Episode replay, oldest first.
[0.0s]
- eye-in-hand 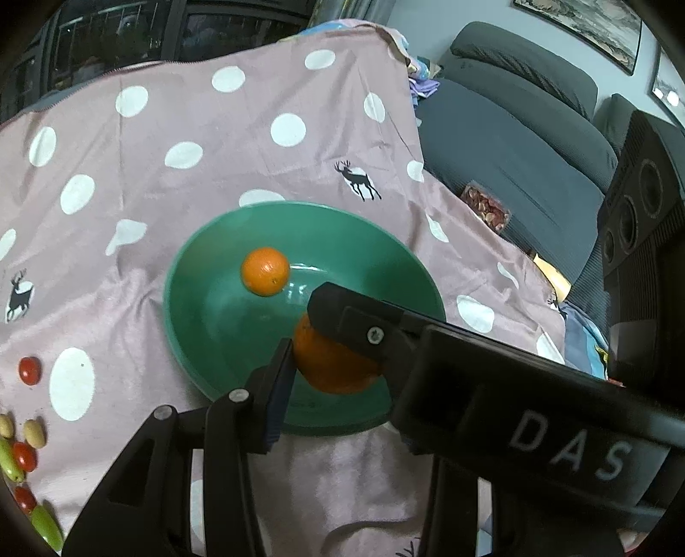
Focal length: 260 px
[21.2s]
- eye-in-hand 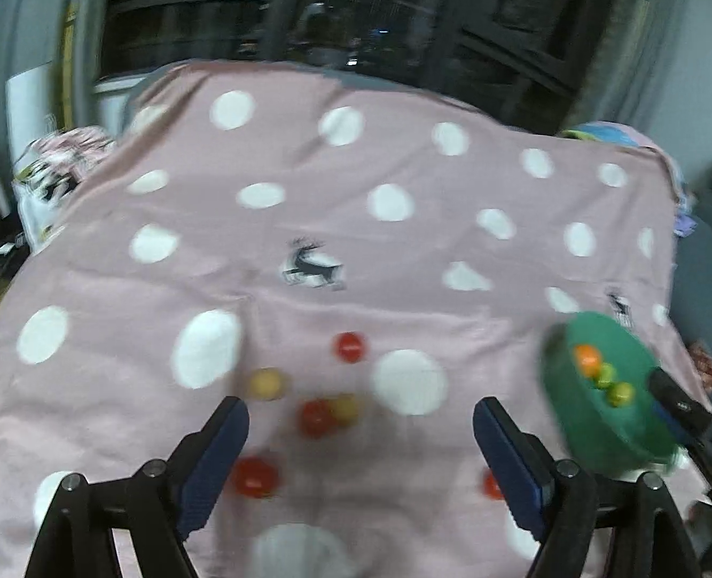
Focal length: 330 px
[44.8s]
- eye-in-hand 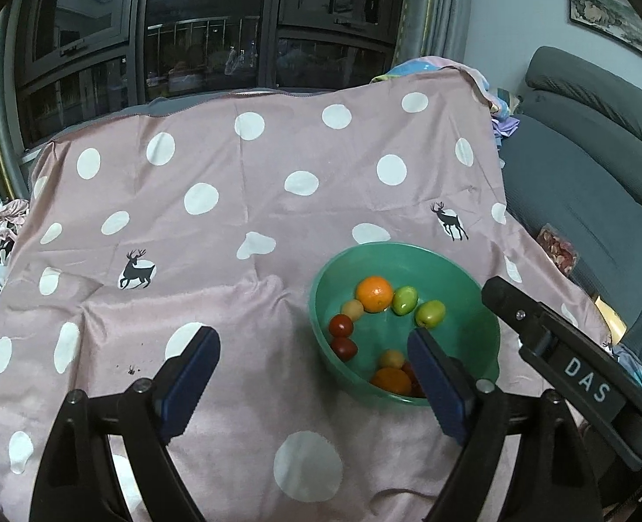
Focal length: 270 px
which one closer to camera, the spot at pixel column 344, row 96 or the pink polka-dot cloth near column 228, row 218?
That would be the pink polka-dot cloth near column 228, row 218.
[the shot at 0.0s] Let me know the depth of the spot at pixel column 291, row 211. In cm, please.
Looks like 24 centimetres.
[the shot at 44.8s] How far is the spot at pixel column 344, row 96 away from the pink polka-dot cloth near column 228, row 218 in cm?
Best guess: 40 centimetres.
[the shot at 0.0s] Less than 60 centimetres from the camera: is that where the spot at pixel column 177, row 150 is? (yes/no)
Yes
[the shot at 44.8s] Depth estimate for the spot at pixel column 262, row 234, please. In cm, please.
About 42 centimetres.
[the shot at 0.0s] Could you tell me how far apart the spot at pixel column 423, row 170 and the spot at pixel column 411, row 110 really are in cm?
Straight line: 15 centimetres.
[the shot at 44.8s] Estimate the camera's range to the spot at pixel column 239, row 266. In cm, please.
Depth: 35 centimetres.
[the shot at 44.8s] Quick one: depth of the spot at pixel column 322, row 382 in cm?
Around 24 centimetres.
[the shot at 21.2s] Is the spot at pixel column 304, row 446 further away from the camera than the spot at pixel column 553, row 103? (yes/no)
No
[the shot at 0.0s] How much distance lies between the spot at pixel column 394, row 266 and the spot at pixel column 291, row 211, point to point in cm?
Around 11 centimetres.
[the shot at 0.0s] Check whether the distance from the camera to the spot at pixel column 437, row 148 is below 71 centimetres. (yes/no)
Yes
